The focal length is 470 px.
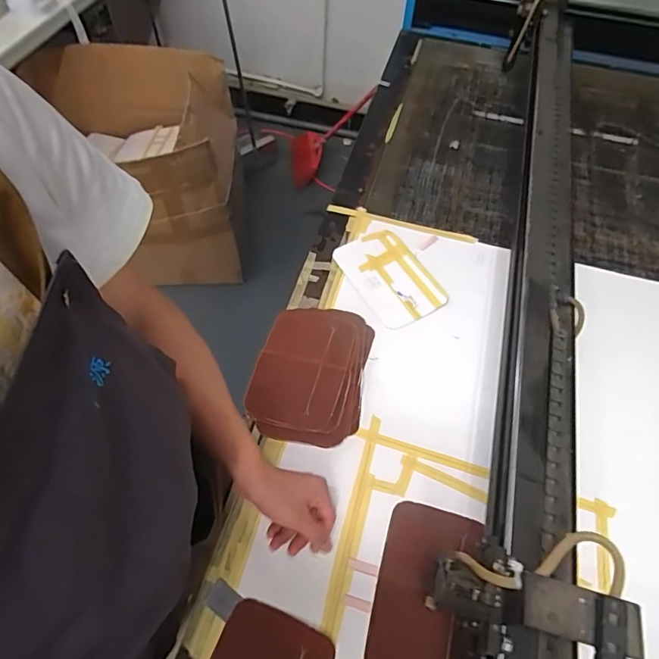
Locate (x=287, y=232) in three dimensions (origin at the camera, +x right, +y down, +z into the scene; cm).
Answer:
(-17.1, -39.2, 191.7)

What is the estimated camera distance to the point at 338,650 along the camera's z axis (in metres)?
0.539

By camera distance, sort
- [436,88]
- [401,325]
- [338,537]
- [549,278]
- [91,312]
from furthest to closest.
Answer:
[436,88]
[401,325]
[549,278]
[338,537]
[91,312]

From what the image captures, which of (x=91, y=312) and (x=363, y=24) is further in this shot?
(x=363, y=24)

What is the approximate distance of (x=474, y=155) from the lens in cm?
99.7

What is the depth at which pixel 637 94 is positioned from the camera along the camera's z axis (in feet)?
3.553

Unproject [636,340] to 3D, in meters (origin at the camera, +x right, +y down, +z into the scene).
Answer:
(0.529, 0.019, 0.814)

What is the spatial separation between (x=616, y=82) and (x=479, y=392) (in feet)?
2.957

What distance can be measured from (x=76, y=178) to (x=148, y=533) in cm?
25.0

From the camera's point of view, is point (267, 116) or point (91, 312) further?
point (267, 116)

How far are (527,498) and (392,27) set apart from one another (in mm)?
1512

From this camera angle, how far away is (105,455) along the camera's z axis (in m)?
0.307

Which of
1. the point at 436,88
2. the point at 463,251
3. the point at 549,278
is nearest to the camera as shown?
the point at 549,278

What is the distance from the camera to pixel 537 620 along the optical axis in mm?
379

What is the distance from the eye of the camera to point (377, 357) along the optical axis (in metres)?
0.732

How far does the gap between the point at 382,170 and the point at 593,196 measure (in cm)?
42.1

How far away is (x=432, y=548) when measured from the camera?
59.7 centimetres

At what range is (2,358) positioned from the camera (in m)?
0.244

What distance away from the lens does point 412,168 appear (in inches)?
37.68

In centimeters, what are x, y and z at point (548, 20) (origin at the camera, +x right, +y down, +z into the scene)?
(46.0, -65.0, 99.5)

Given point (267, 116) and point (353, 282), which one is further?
point (267, 116)

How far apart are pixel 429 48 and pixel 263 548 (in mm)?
1217

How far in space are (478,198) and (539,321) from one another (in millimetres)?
412
